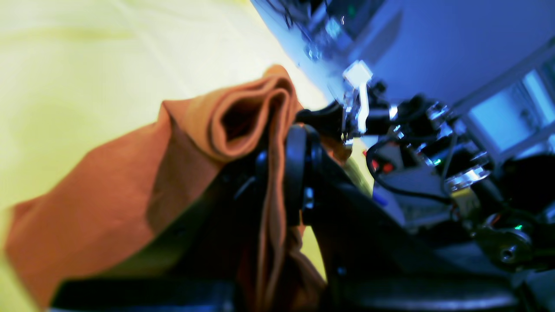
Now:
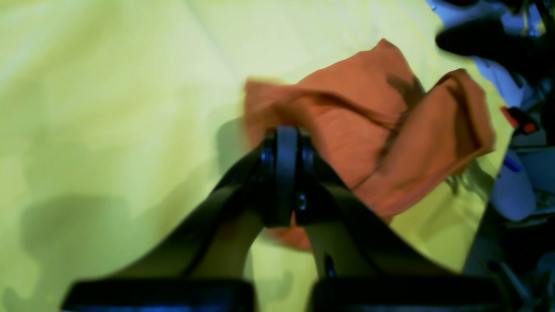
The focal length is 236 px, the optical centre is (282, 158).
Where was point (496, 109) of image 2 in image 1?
[360, 153]
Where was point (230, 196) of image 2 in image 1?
on the gripper
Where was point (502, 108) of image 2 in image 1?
[363, 152]
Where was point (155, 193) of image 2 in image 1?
out of view
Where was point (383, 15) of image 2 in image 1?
[244, 69]
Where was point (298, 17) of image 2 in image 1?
[104, 68]
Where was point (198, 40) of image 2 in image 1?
out of view
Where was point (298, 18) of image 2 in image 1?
[104, 71]
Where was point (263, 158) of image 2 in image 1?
on the gripper
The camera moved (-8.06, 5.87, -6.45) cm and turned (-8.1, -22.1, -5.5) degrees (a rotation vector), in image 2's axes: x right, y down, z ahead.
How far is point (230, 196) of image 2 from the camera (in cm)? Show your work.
Same point in image 1: it moves with the camera, so can't triangulate
Estimated depth ≈ 7.6 cm
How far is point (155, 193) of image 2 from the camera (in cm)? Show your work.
Same point in image 1: out of view, so can't triangulate
Estimated depth ≈ 15.8 cm
